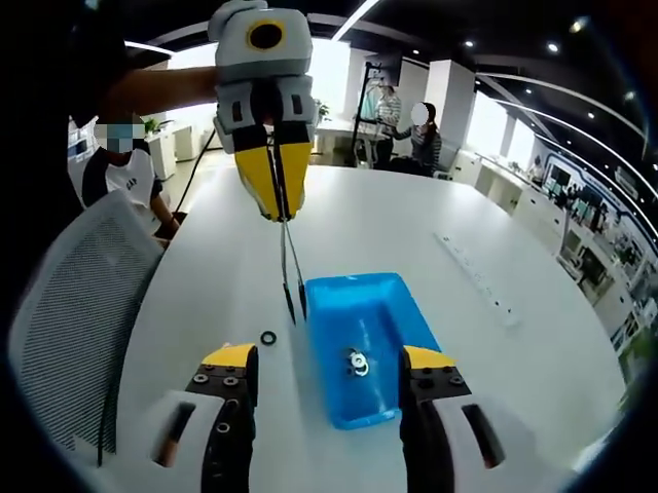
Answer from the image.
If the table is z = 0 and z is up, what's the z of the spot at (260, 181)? 188 mm
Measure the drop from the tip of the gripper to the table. 107 mm
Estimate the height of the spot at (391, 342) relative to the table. 0 mm
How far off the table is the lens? 233 mm
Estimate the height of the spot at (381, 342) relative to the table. 0 mm
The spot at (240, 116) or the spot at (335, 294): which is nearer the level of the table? the spot at (335, 294)
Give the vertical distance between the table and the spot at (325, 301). 20 mm
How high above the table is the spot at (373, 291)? 27 mm
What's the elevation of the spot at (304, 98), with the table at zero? 237 mm
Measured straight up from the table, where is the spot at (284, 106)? 230 mm
